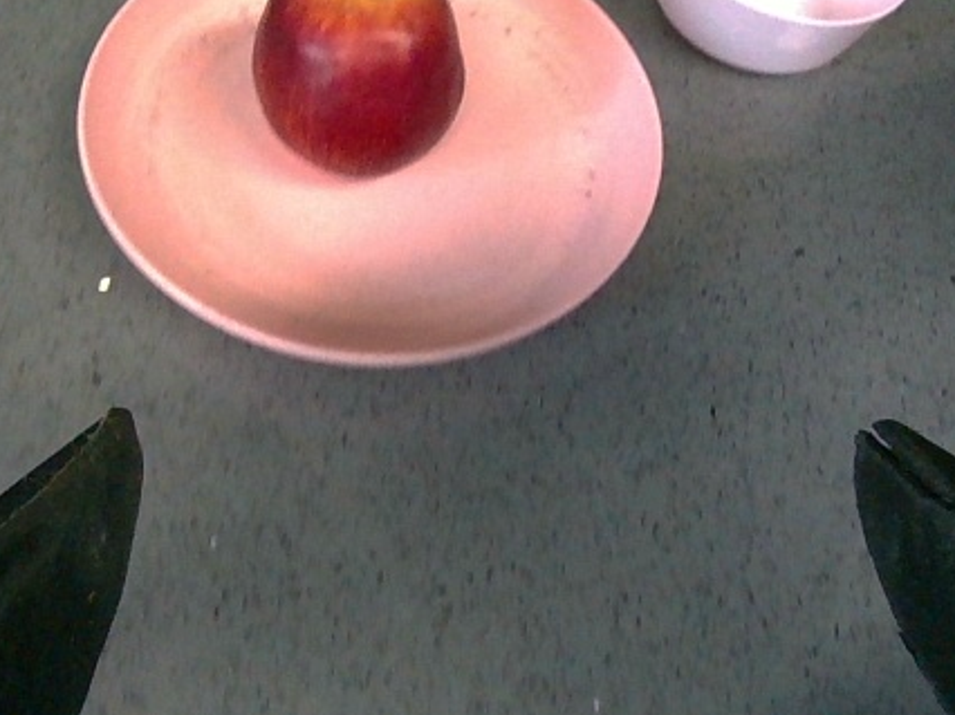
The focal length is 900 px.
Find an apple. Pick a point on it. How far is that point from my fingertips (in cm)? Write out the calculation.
Where the fingertips would meet: at (489, 447), depth ≈ 10.2 cm
Apple: at (355, 45), depth ≈ 29.7 cm
Forward = object depth - fingertip depth = 29.7 - 10.2 = 19.5 cm
Right of the fingertips ≈ -2.7 cm
Down from the fingertips ≈ -9.2 cm
Distance = sqrt(forward^2 + right^2 + down^2) = sqrt(19.5^2 + (-2.7)^2 + (-9.2)^2) = 21.7 cm
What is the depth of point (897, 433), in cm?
9.6
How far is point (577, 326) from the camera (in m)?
0.327
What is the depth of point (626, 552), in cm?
28.2
